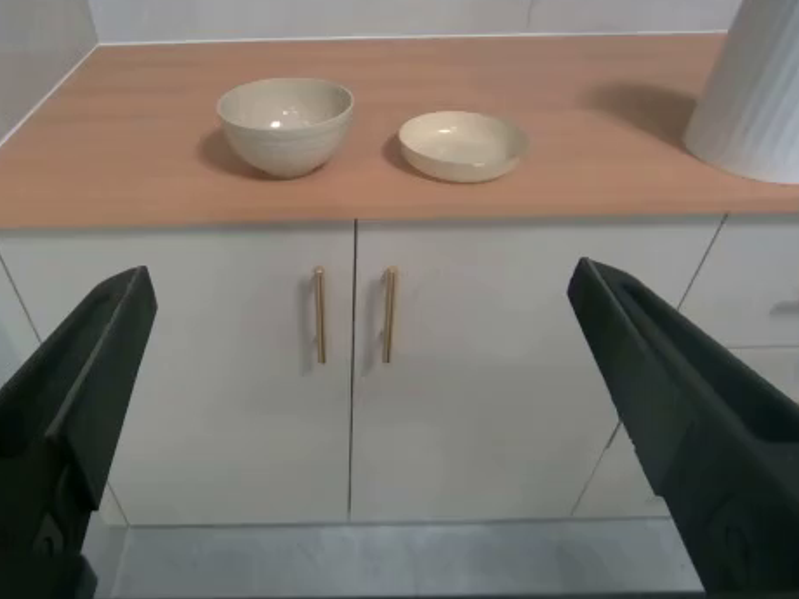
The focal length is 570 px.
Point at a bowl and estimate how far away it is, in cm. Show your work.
Location: (303, 138)
Opposite edges: (223, 128), (346, 128)
Apparent size = 346 - 223 = 123 px
Actual size ≈ 11.8 cm
Distance = focal length · actual size / apparent size = 570 · 11.8 / 123 = 54.7 cm
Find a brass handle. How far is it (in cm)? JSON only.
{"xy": [391, 271], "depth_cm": 60.9}
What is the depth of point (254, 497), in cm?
92.3
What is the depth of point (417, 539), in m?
1.073
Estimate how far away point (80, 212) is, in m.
0.537
